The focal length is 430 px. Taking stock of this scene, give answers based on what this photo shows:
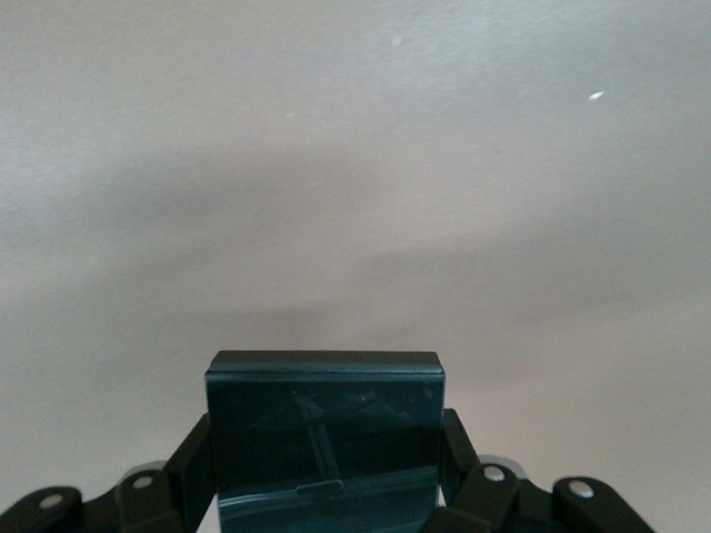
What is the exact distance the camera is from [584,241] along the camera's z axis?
0.744 ft

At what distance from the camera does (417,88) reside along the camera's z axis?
19.7 centimetres

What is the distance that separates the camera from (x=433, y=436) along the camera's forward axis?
0.431 feet

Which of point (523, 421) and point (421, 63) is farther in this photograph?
point (523, 421)

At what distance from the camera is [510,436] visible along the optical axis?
26.5cm

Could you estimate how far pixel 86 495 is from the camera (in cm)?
25.5

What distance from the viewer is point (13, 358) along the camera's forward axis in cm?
22.7

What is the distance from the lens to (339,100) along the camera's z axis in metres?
0.197

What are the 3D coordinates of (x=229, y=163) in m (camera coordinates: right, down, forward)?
(-0.061, -0.049, 0.202)

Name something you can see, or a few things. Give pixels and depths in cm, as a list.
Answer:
- black phone [324,433]: 12.9 cm

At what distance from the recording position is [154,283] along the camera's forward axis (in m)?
0.219

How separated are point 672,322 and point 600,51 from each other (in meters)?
0.157

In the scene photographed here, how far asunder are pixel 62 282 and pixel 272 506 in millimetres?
162

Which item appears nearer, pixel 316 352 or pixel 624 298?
pixel 316 352

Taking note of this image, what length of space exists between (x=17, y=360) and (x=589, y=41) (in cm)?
32.8

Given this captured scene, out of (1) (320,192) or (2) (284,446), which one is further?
(1) (320,192)

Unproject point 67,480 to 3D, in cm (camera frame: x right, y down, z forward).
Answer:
(-17.2, 12.6, 25.2)

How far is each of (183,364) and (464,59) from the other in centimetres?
21.0
